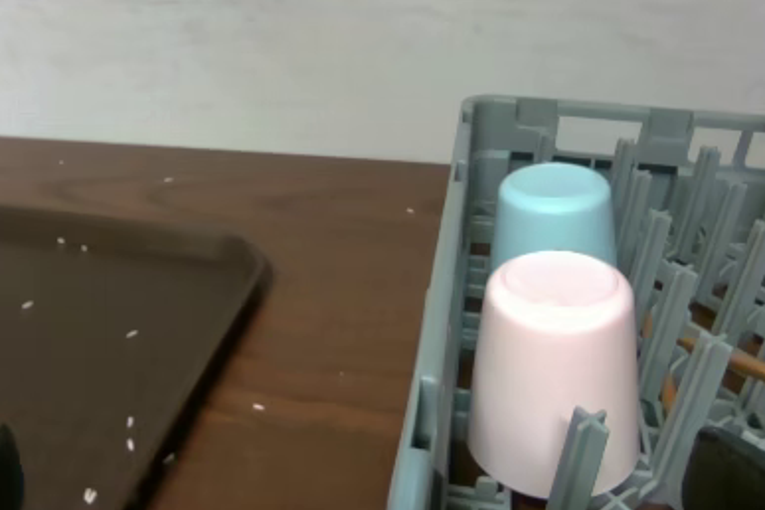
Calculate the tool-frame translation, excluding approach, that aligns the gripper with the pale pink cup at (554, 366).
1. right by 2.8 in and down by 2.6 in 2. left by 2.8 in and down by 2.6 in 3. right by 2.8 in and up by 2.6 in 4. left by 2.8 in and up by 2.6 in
1
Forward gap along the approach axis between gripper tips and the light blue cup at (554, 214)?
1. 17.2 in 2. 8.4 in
2
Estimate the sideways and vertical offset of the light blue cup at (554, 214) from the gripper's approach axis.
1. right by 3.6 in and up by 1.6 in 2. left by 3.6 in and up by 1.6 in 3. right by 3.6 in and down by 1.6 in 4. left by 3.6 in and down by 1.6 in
3
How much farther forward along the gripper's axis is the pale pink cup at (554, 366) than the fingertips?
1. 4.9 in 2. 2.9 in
1
